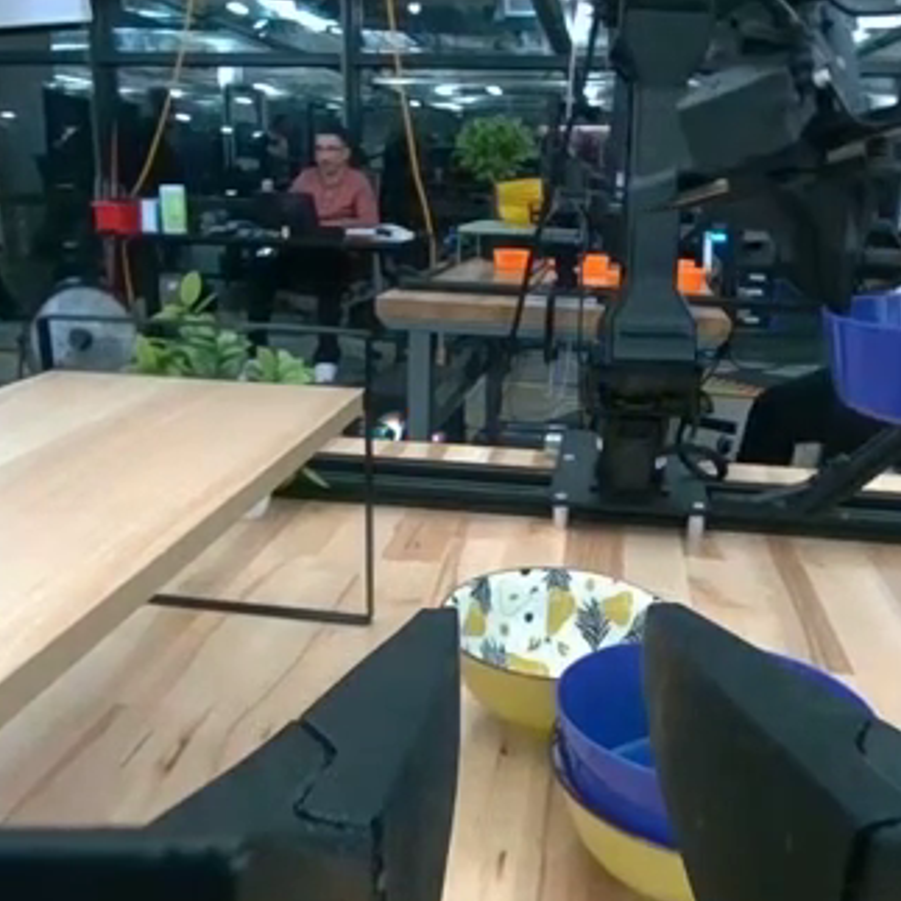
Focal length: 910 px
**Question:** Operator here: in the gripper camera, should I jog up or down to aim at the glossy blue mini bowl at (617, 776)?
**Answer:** Down

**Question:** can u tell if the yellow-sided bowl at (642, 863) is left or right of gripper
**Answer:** Right

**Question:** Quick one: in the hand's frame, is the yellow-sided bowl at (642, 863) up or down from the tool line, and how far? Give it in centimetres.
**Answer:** Down 16.9 cm

